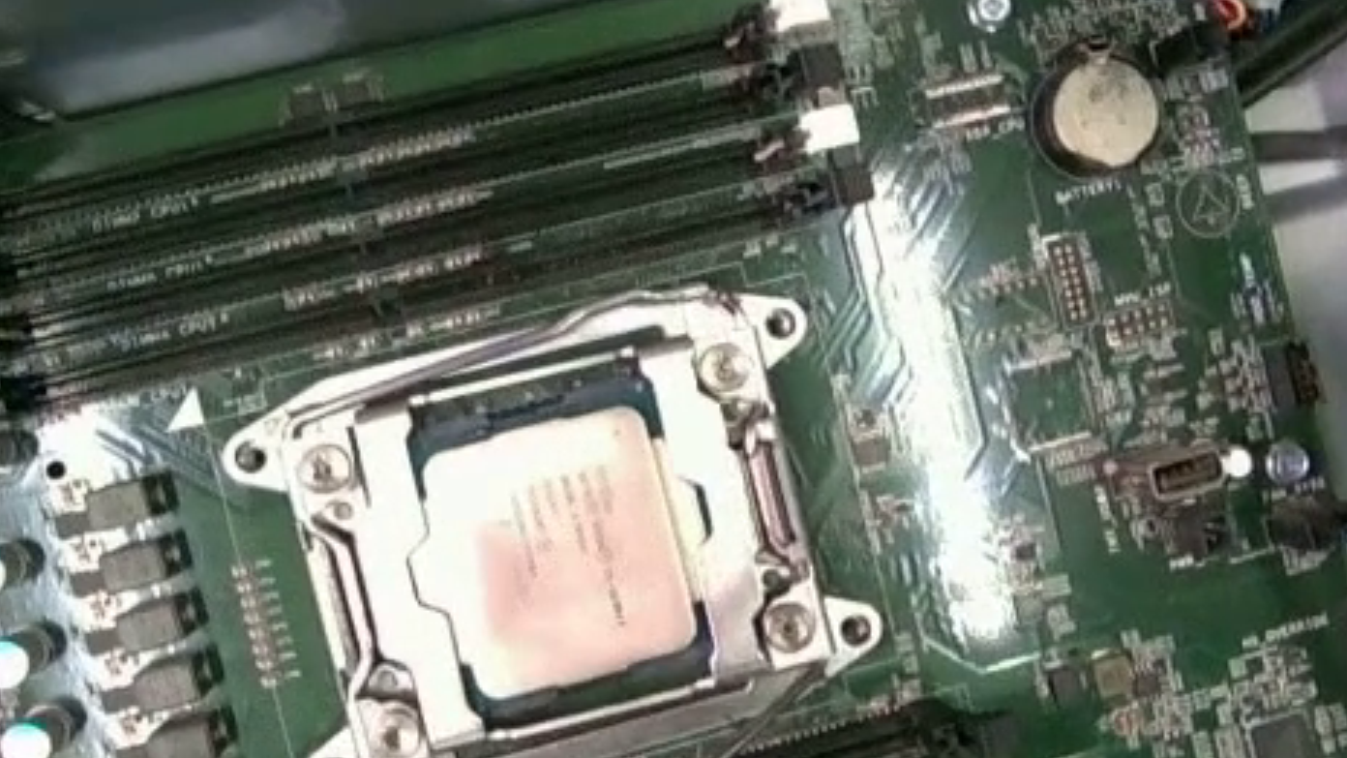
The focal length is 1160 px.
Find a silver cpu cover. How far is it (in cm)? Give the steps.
Pixel: (564, 582)
Edge pixels: (322, 606), (791, 484)
Apparent span = sqrt((791 - 322)**2 + (606 - 484)**2) = 485 px
Physical span ~ 8.2 cm
Distance from the camera = focal length * physical span / apparent span = 1160 * 8.2 / 485 = 19.6 cm
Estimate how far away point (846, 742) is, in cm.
20.2
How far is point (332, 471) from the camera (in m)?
0.192
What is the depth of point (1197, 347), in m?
0.213
